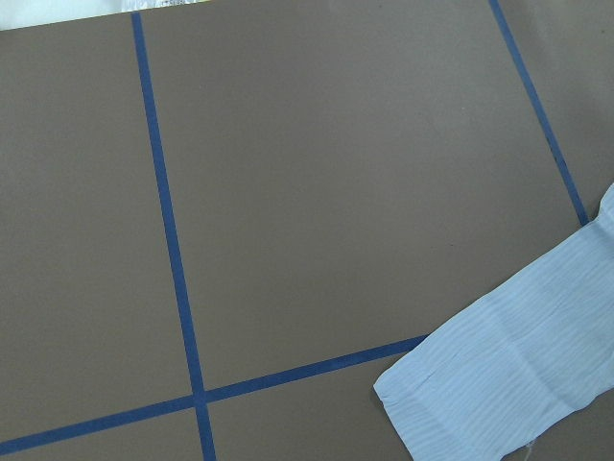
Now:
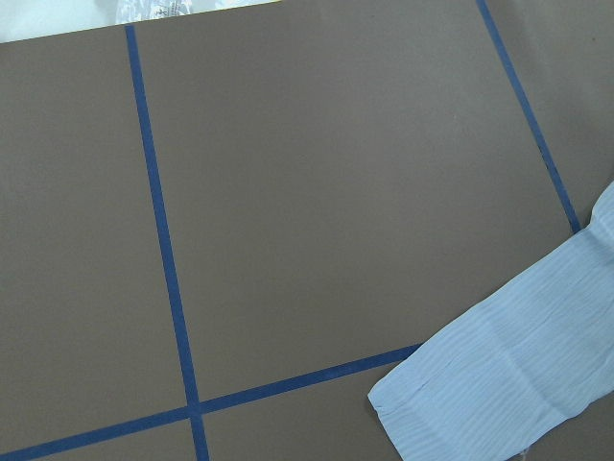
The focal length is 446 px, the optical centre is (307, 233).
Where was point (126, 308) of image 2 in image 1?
[131, 297]
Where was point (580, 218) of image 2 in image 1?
[588, 210]
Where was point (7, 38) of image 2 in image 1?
[12, 25]
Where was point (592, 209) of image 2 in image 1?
[600, 202]
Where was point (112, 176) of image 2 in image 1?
[118, 164]
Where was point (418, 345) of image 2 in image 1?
[425, 336]
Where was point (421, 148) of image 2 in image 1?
[429, 139]
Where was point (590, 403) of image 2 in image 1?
[597, 396]
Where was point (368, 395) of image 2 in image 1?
[374, 385]
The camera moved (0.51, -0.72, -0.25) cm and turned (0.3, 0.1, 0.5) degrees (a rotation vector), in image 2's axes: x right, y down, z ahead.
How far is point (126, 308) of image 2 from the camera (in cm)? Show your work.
Same point in image 1: (131, 297)
Lens distortion: small
Without the rotation = (131, 297) rotated by (-0.3, -0.1, -0.5) degrees = (131, 301)
Shift in y = 301 − 308 = -7 px, too small to triangulate
Depth ≈ 39.7 cm
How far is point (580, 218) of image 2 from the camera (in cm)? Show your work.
Same point in image 1: (588, 210)
Lens distortion: small
Without the rotation = (588, 210) rotated by (-0.3, -0.1, -0.5) degrees = (587, 210)
Shift in y = 210 − 218 = -8 px, too small to triangulate
Depth ≈ 45.7 cm
